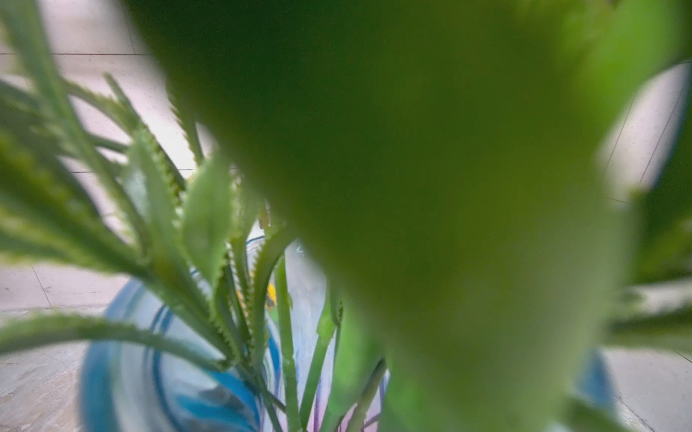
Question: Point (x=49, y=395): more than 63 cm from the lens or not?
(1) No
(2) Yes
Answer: (1)

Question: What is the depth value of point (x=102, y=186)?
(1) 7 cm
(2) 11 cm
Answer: (1)

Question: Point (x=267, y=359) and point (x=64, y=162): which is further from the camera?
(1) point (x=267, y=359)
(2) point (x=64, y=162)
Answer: (1)

